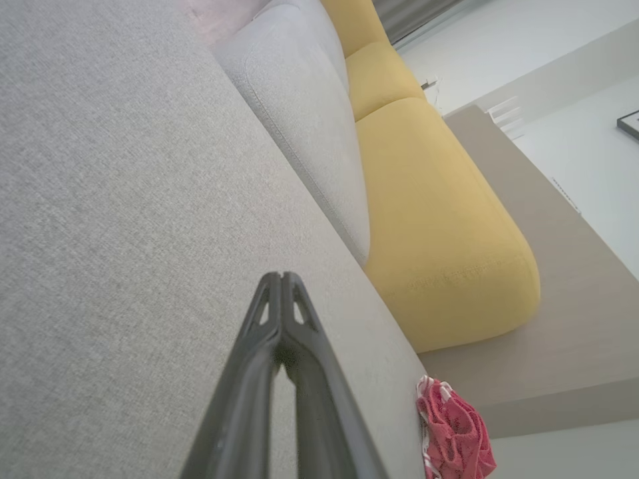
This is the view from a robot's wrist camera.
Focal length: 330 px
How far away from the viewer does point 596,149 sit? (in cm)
159.6 cm.
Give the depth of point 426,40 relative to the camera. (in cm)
294.2 cm.
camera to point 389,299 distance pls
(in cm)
84.0 cm.
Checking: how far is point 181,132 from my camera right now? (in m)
0.246 m.
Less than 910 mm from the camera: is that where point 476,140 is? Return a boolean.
False
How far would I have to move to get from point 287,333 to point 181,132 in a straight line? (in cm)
22.5 cm.
